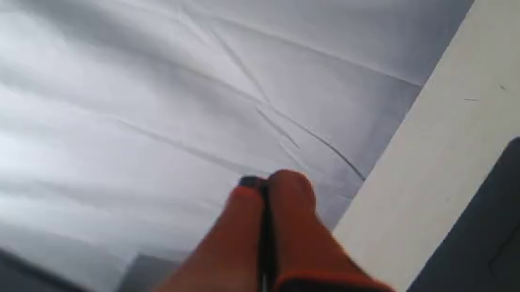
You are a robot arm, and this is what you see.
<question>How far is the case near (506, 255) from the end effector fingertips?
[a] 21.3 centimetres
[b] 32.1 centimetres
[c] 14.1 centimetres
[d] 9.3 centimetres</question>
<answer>b</answer>
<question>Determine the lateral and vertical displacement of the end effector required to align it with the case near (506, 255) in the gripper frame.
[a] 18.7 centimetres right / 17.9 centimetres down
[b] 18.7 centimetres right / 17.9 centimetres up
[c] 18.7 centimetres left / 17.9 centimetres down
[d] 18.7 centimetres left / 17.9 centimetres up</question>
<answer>a</answer>
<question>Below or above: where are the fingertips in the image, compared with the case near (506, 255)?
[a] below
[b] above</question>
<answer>b</answer>
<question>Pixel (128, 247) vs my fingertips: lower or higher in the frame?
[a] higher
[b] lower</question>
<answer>b</answer>
